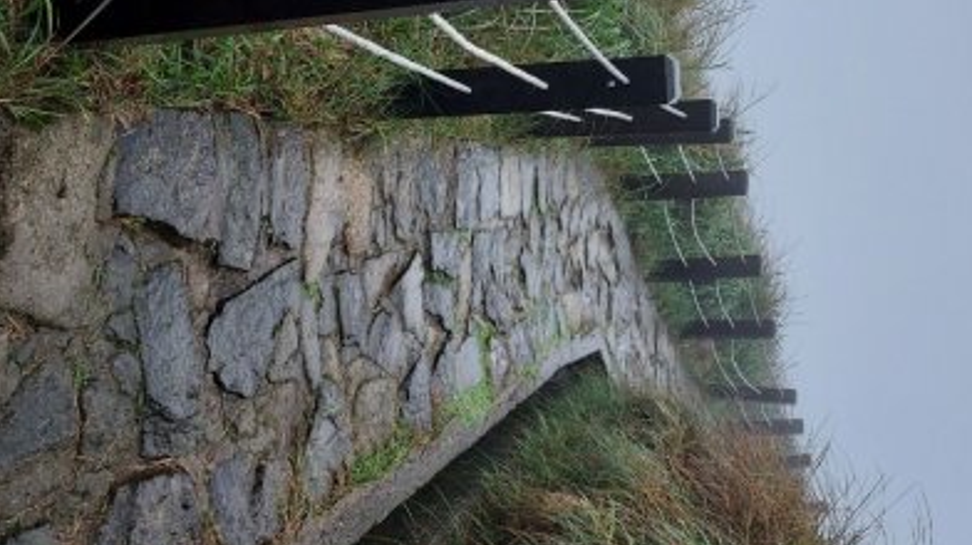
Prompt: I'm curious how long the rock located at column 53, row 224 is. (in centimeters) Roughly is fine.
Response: ~42cm

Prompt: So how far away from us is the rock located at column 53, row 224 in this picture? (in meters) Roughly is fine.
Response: ~2.86m

